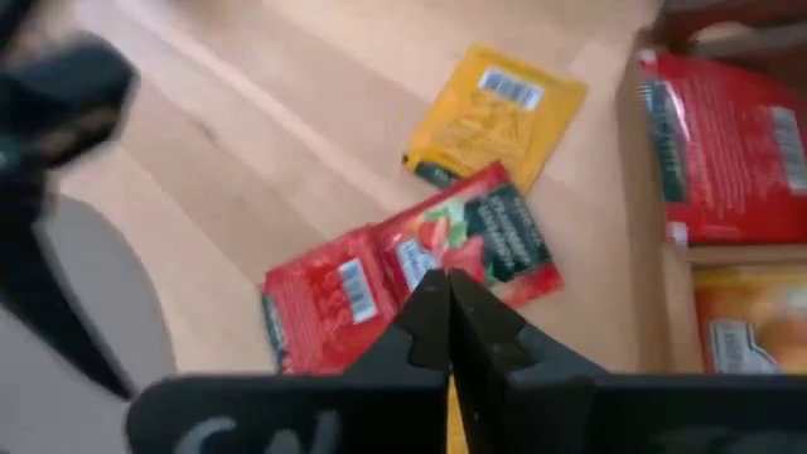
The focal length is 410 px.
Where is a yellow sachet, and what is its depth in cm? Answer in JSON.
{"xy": [506, 106], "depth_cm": 20.2}
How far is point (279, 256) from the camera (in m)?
0.237
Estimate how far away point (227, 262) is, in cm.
24.8
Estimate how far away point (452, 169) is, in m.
0.207
